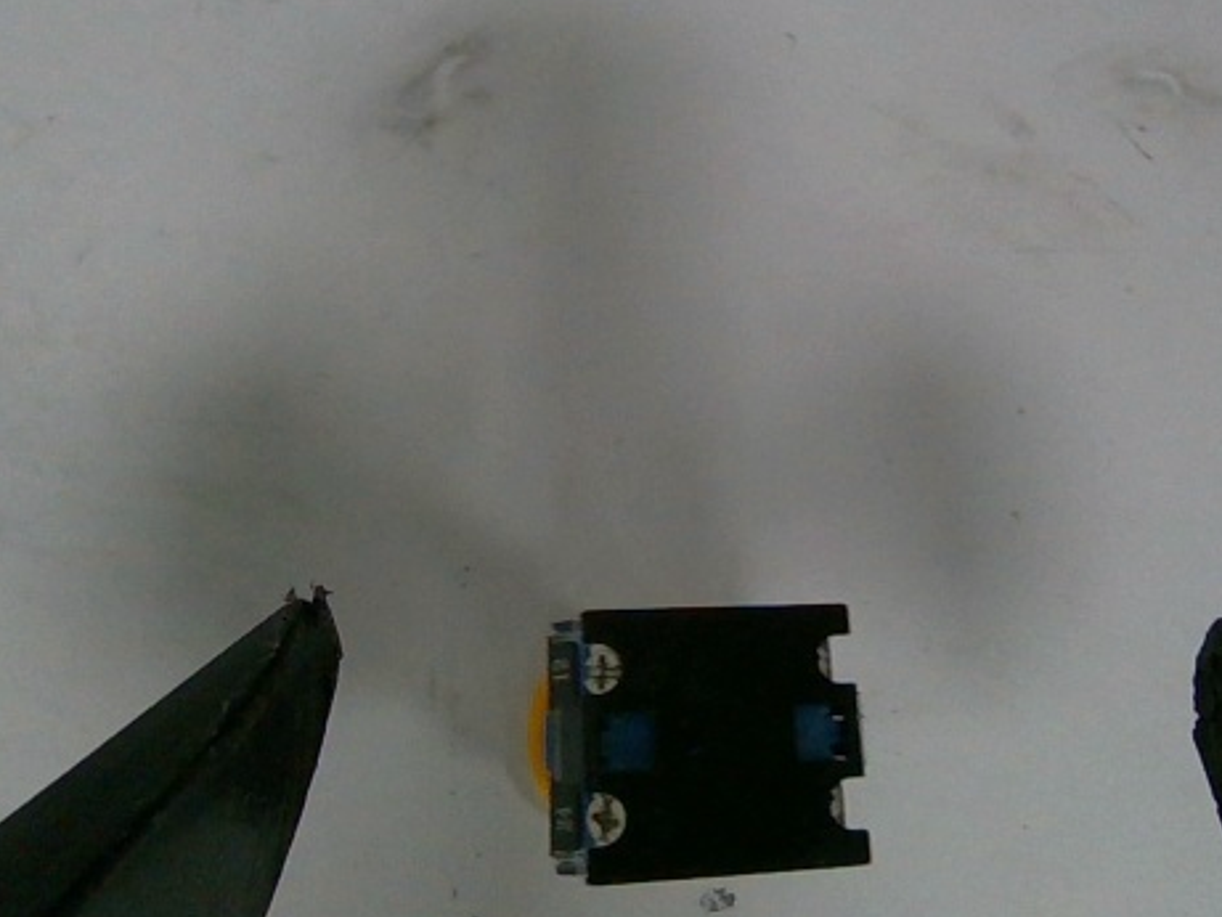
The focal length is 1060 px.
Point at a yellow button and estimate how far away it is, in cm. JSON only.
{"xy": [709, 746], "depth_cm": 11.6}
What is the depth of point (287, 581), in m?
0.186
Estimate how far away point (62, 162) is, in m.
0.206
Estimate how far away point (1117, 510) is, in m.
0.215
